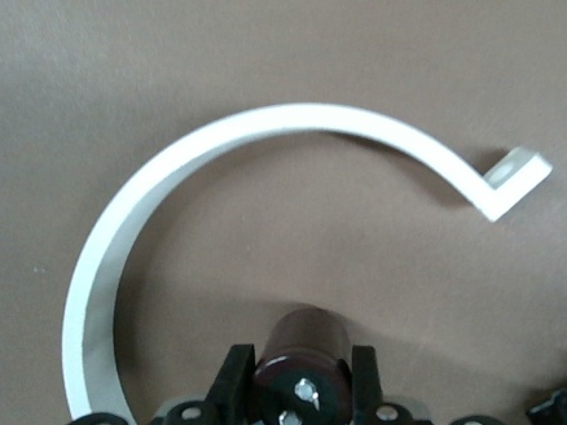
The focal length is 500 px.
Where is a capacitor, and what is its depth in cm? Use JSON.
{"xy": [300, 386], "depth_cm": 13.0}
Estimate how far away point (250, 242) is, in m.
0.180
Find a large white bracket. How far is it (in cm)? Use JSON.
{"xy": [88, 356], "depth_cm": 16.1}
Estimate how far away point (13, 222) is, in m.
0.179
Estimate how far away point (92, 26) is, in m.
0.175
